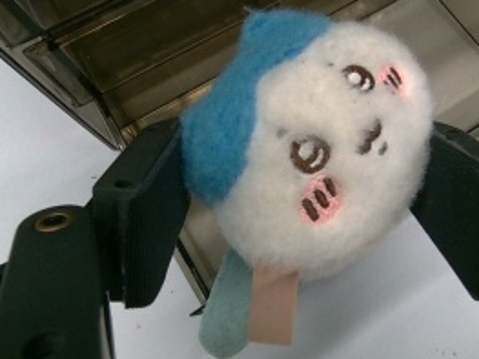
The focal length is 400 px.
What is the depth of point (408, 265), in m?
0.141
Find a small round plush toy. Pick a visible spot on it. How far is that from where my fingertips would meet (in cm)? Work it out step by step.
Where the fingertips would meet: pixel (308, 151), depth ≈ 11.2 cm
Small round plush toy: pixel (308, 123), depth ≈ 7.1 cm
Ahead = object depth − fingertip depth = 7.1 − 11.2 = -4.1 cm
Right of the fingertips ≈ -0.4 cm
Down from the fingertips ≈ -0.6 cm
Total distance = √(ahead² + right² + down²) = √((-4.1)² + (-0.4)² + (-0.6)²) = 4.2 cm
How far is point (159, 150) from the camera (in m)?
0.079
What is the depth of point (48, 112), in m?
0.160
